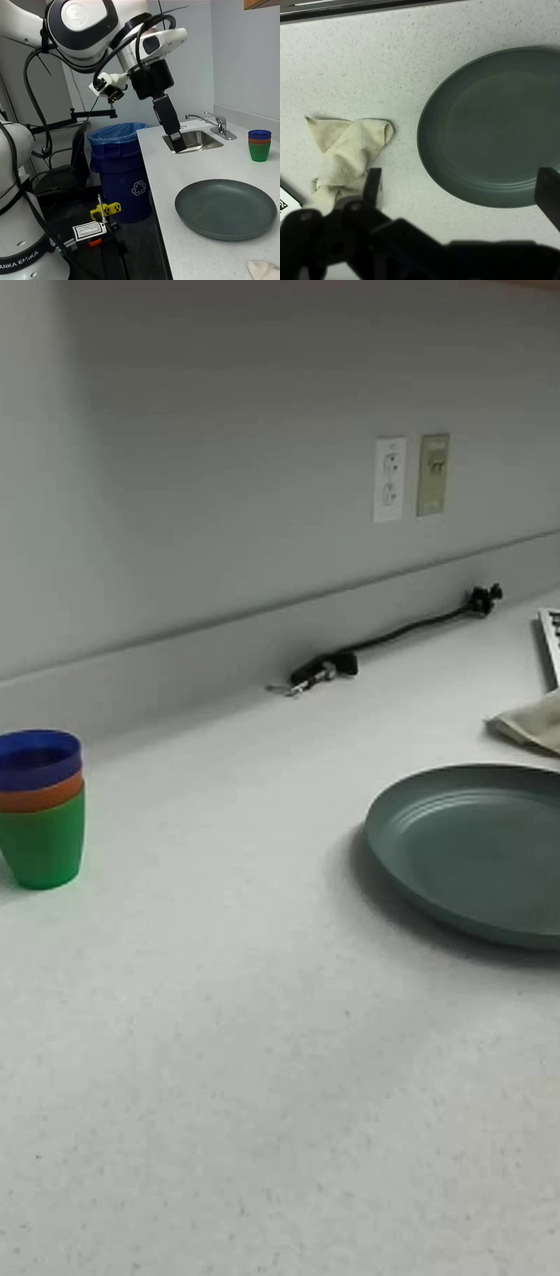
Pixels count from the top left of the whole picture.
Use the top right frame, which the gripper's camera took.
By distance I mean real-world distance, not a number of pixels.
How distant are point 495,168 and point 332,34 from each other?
1.002 feet

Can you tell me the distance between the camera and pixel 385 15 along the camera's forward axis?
0.346 metres

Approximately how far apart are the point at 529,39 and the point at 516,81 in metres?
0.053

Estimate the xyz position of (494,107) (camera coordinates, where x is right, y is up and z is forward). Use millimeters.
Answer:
(102, 44, 398)

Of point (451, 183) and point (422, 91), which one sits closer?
point (422, 91)

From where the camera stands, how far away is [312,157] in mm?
476

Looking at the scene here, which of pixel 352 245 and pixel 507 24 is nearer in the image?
pixel 352 245

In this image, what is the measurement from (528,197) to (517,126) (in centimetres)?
12.2

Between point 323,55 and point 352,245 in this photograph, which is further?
point 323,55

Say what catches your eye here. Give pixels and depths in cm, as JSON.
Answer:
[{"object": "towel", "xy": [348, 156], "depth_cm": 42.4}]

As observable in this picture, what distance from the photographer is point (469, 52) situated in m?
0.363

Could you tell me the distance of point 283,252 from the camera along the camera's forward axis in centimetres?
8.7

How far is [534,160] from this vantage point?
44.1 cm

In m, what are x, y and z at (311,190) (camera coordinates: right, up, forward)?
(-0.203, -0.094, 0.522)

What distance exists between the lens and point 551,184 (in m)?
0.147

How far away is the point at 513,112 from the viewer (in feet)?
1.317

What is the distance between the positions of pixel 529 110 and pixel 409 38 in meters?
0.188

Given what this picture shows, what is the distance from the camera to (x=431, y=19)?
1.132 ft
